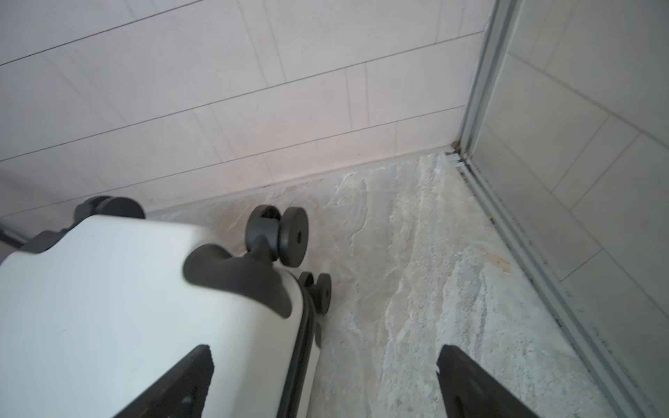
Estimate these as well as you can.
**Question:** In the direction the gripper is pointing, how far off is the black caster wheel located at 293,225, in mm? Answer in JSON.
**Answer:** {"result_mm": 137}

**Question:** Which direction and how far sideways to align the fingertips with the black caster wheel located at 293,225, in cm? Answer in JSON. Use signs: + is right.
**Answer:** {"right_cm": -3.4}

